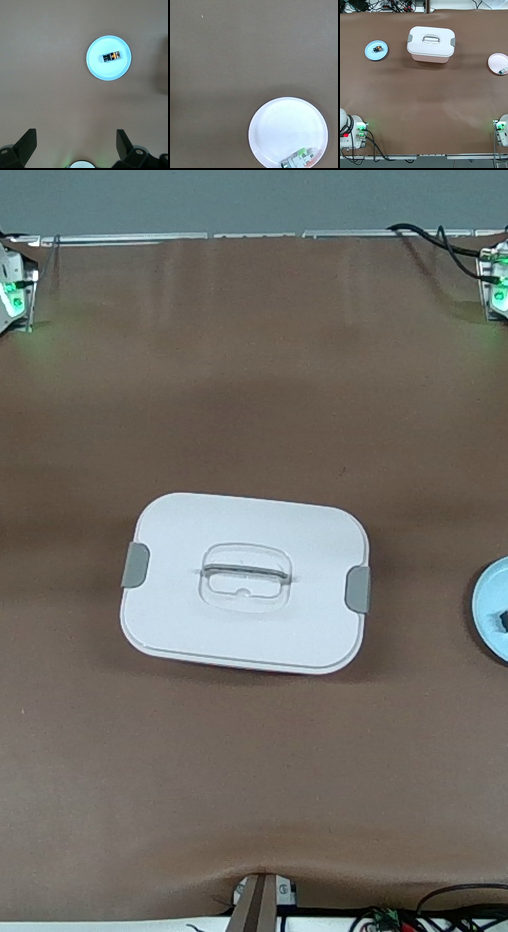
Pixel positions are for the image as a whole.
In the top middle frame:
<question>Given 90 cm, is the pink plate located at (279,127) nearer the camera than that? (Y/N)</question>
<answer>Y</answer>
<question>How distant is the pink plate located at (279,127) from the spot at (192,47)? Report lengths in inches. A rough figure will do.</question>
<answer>11 in</answer>
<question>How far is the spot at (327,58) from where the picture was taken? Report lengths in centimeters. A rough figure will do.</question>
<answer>59 cm</answer>
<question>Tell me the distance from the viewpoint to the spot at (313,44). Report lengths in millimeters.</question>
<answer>590 mm</answer>
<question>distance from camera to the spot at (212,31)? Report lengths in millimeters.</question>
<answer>628 mm</answer>
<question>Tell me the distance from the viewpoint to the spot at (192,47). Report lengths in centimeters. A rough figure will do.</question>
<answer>64 cm</answer>
